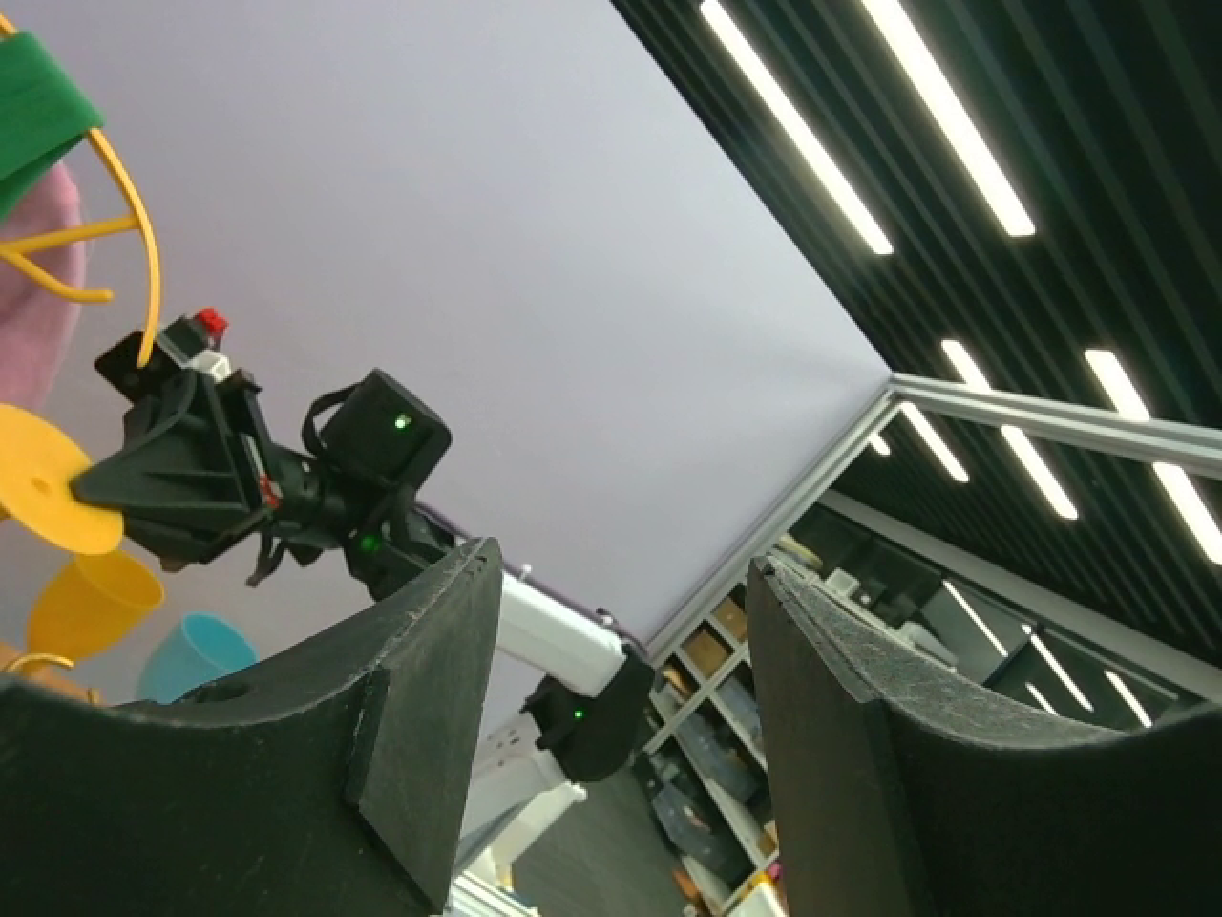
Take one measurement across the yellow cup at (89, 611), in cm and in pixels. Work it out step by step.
Physical size ≈ 7.6 cm
Edges: (55, 577), (117, 639)
Size in pixels = √((117 − 55)² + (639 − 577)²) = 88 px
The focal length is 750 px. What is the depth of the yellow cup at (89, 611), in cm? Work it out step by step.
Distance from the camera = focal length × physical size ÷ size in pixels = 750 × 7.6 ÷ 88 = 64.8 cm
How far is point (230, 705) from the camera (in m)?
0.065
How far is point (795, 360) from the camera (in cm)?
98.9
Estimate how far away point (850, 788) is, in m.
0.075
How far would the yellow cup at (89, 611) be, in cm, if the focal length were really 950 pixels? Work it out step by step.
Distance from the camera = focal length × physical size ÷ size in pixels = 950 × 7.6 ÷ 88 = 82.0 cm
